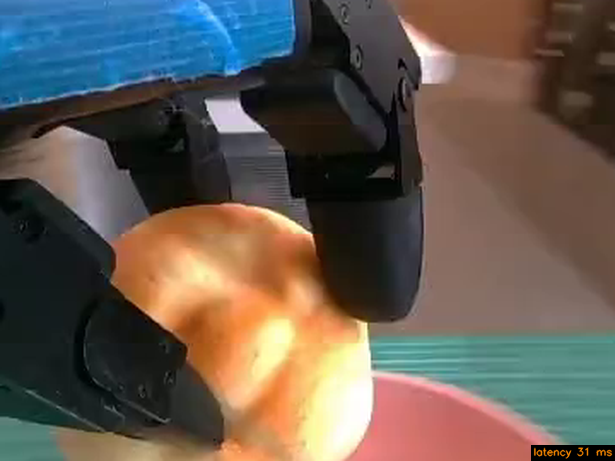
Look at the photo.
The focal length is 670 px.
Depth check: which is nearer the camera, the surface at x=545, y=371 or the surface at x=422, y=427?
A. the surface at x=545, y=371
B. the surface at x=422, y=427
B
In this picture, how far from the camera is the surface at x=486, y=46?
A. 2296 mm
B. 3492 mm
B
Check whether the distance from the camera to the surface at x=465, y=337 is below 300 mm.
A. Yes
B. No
B
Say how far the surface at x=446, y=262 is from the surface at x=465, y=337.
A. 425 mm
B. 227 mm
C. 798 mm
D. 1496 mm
D
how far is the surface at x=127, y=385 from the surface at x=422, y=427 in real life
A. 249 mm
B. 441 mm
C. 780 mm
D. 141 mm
A
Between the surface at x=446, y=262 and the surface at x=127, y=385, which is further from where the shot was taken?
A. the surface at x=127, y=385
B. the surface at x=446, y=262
B
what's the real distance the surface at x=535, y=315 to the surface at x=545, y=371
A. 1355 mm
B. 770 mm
A
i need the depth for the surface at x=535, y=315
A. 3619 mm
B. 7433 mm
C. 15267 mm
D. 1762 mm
D
